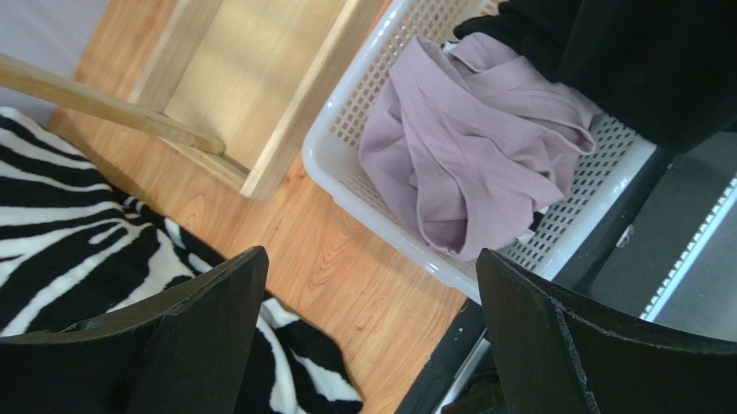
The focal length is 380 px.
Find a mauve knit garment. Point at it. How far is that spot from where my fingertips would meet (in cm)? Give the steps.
Where the fingertips would meet: pixel (371, 258), depth ~ 14.9 cm
Mauve knit garment: pixel (477, 138), depth ~ 31.9 cm
Ahead = object depth - fingertip depth = 31.9 - 14.9 = 17.0 cm
Right of the fingertips ~ 8.9 cm
Down from the fingertips ~ -8.0 cm
Distance = sqrt(ahead**2 + right**2 + down**2) = sqrt(17.0**2 + 8.9**2 + (-8.0)**2) = 20.8 cm
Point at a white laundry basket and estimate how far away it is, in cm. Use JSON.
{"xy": [428, 18], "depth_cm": 39.6}
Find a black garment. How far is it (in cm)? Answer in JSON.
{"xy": [643, 52], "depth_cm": 28.0}
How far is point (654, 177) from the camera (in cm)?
38.8
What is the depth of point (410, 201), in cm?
35.9
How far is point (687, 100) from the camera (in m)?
0.277
